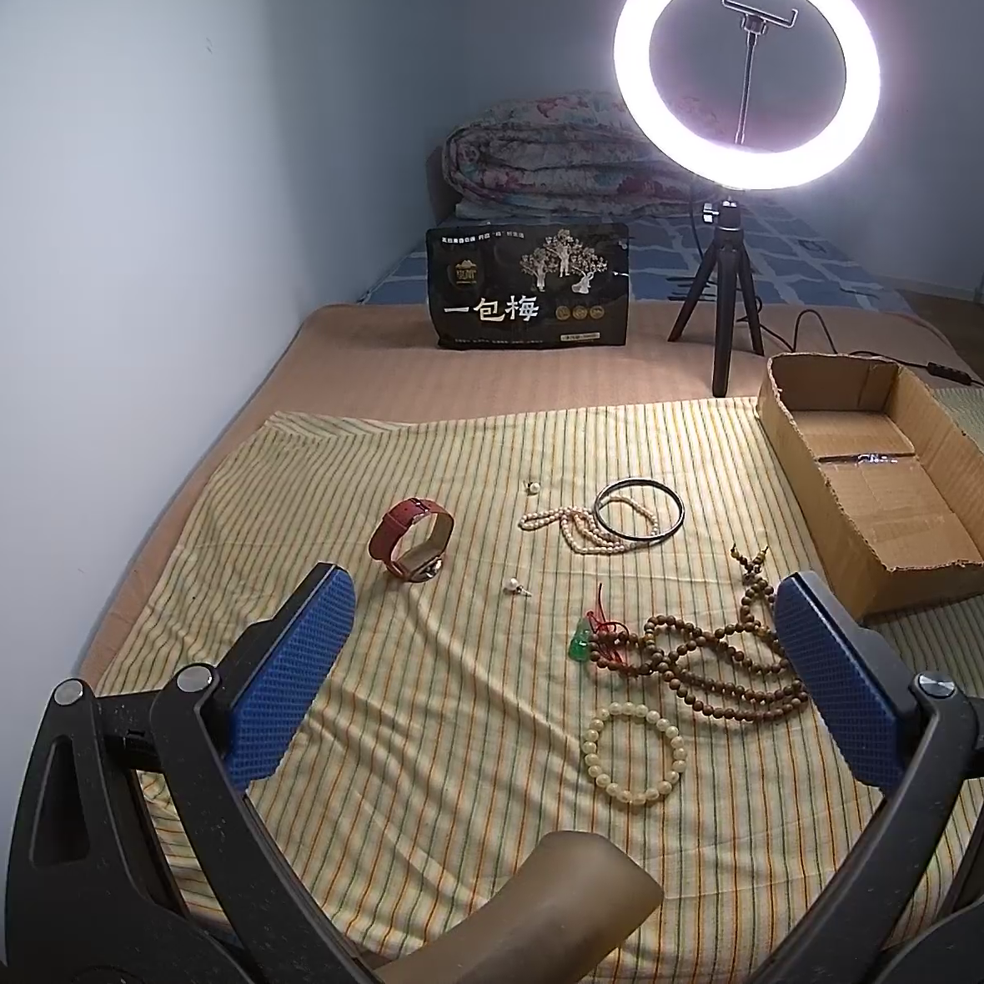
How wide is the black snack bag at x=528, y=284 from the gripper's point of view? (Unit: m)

0.15 m

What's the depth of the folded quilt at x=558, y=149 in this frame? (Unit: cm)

112 cm

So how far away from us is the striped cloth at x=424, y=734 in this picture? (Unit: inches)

10 in

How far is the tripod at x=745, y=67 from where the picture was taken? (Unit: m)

0.38 m

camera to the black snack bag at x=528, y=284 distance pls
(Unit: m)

0.58 m

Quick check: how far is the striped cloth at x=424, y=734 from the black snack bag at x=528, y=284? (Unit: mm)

475 mm

